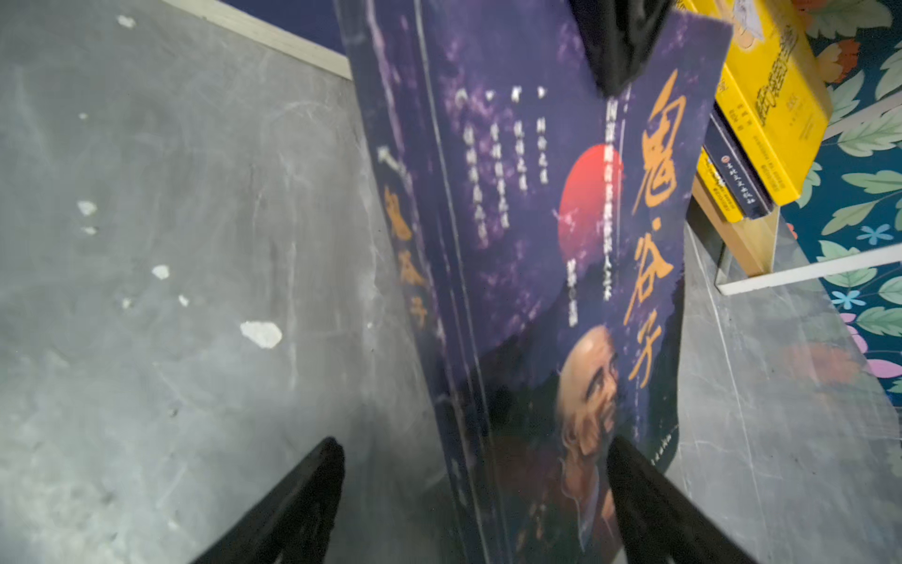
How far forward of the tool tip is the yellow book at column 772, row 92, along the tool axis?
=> Approx. 19.8 centimetres
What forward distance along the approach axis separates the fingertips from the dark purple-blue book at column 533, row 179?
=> Approx. 1.9 centimetres
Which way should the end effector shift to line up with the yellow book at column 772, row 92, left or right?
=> Right
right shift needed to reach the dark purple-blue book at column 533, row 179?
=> Yes
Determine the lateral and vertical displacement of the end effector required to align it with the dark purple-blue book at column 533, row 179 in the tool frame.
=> Right: 1.7 centimetres, up: 7.1 centimetres
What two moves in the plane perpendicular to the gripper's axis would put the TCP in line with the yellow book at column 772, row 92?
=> Right: 22.2 centimetres, up: 9.3 centimetres
